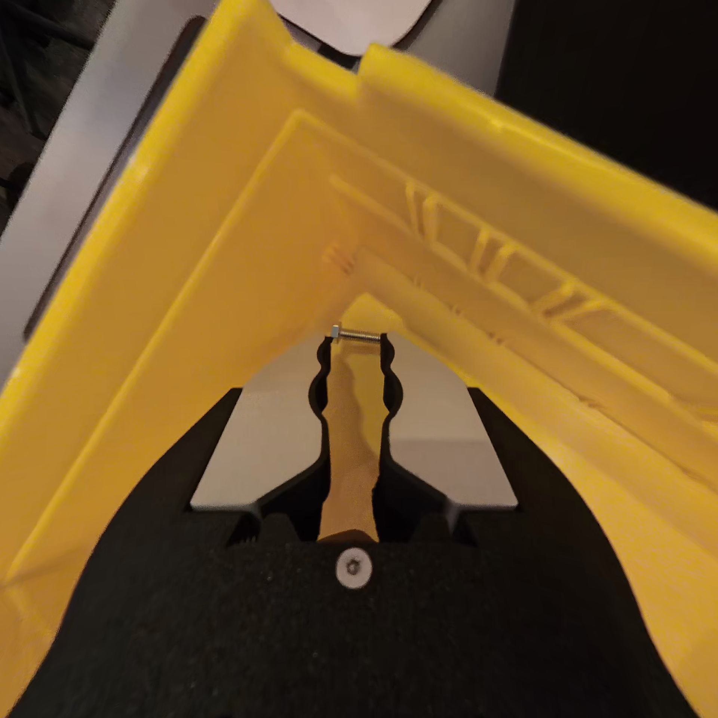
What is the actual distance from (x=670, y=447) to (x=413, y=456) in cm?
11.0

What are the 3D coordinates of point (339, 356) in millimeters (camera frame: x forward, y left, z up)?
(164, 11, 1)

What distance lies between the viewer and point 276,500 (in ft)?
0.210

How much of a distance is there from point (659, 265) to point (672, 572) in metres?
0.156

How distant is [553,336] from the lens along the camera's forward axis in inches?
3.85

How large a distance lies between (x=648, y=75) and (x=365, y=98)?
79mm

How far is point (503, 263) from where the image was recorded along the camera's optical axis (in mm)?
79

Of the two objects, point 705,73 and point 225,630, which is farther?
point 705,73

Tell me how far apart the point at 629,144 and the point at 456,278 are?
6.6cm

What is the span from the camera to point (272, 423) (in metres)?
0.081

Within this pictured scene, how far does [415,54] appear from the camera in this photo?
0.155 m

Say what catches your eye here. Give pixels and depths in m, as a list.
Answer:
- small silver bolt [355,333]: 0.148 m
- yellow plastic bin [241,217]: 0.089 m

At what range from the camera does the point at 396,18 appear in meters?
0.154

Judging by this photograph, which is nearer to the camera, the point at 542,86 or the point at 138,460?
the point at 542,86

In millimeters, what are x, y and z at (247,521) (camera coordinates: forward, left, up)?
(61, 23, -33)

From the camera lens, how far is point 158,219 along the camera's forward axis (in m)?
0.073

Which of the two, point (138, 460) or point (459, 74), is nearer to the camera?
point (138, 460)

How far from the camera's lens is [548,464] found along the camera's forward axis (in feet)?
0.230
